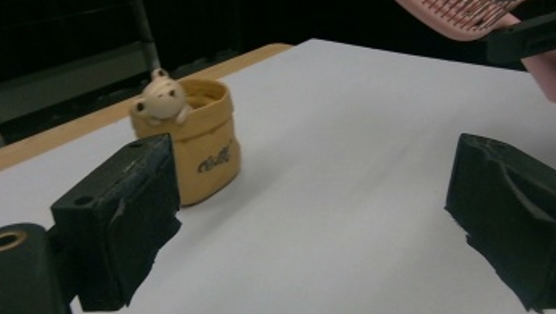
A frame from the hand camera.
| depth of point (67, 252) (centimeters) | 6.8 |
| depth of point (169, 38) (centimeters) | 228.2 |
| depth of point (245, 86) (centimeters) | 48.7 |
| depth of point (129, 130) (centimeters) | 39.8 |
